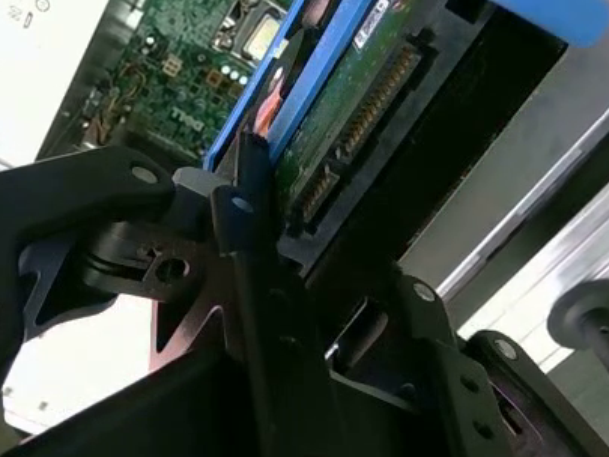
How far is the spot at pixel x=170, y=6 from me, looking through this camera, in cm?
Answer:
about 40.4 cm
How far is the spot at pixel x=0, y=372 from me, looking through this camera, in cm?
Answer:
about 6.5 cm
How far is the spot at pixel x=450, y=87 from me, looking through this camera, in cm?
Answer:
about 11.1 cm
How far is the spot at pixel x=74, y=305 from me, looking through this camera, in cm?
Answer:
about 10.1 cm
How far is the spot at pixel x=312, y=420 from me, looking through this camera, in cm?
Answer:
about 7.4 cm
